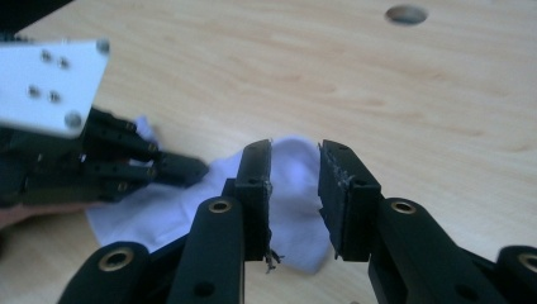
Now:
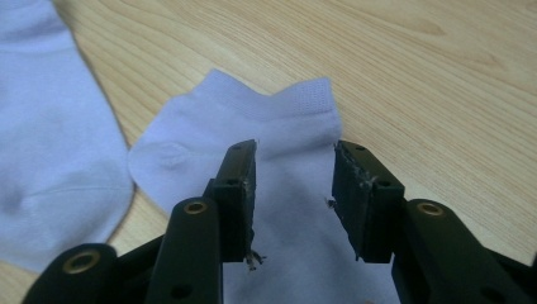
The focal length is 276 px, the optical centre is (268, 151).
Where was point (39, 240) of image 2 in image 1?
hidden
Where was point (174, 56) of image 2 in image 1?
[221, 147]
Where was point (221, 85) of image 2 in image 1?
hidden
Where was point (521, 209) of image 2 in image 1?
[452, 200]
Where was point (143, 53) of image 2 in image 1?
[203, 149]
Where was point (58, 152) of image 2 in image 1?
[165, 213]
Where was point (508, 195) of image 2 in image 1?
[442, 193]
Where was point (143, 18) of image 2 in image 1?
[199, 128]
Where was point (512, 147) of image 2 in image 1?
[439, 164]
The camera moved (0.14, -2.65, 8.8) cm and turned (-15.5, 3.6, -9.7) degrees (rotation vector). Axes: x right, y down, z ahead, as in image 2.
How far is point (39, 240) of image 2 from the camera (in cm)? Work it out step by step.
In image 1: hidden, so can't triangulate
Depth ≈ 10.6 cm
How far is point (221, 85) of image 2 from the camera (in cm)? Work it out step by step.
In image 1: hidden, so can't triangulate
Depth ≈ 14.8 cm
